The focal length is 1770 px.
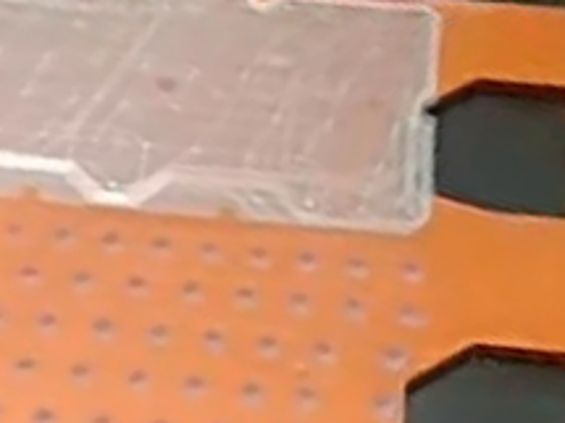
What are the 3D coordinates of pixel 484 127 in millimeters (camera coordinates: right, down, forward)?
(72, -30, 646)

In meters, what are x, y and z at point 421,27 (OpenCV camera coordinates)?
(0.051, -0.068, 0.667)

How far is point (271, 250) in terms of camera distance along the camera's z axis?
60.8 centimetres

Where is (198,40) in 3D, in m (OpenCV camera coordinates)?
(-0.031, -0.063, 0.658)

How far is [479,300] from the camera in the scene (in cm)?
60.4

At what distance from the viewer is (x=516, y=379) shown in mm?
596

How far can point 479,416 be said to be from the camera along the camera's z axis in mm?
589

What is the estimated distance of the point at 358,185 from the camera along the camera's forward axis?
62.6 centimetres

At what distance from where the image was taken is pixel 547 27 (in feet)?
2.184

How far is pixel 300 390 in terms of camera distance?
0.574 m

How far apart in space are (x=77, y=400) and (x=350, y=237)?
11.4cm

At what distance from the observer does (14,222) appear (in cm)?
60.8

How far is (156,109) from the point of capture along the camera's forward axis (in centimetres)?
63.8

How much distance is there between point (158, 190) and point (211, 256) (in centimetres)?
3.3
